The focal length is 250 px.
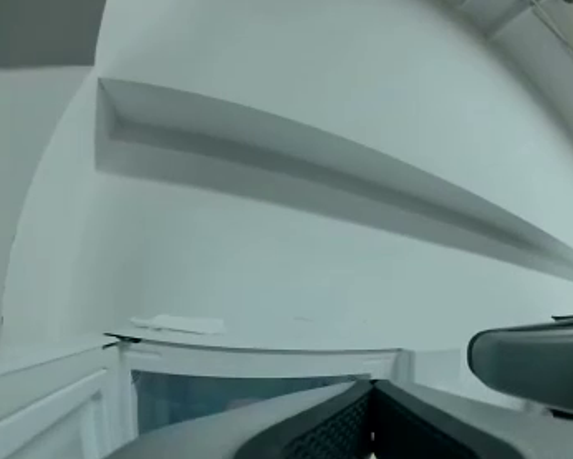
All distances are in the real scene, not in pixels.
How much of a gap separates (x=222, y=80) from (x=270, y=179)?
270mm

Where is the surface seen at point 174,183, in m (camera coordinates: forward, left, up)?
(0.646, 0.279, 0.115)

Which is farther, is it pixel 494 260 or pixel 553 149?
pixel 553 149

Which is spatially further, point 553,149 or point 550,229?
point 553,149

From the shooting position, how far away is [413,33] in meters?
0.868

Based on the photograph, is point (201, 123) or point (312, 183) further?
point (312, 183)

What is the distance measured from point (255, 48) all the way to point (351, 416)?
77.0 centimetres

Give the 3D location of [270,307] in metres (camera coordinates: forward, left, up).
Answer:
(0.607, 0.044, -0.186)

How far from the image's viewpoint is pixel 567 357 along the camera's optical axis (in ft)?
0.122

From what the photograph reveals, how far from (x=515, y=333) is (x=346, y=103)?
2.253 feet

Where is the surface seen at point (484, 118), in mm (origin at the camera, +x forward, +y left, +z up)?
(838, -824, 537)

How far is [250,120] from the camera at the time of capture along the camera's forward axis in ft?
1.980

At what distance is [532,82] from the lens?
1.349 m

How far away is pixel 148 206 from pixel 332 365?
56.1 cm

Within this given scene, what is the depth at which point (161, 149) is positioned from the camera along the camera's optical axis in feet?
2.167

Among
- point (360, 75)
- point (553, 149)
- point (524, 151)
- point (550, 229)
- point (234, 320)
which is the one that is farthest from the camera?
point (553, 149)

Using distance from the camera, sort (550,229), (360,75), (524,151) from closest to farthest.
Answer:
(360,75) → (550,229) → (524,151)

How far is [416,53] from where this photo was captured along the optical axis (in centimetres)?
81.9

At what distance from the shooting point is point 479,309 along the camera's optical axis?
738 millimetres

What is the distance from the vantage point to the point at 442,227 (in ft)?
2.601

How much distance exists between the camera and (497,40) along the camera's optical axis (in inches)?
48.55

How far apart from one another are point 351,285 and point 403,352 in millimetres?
381
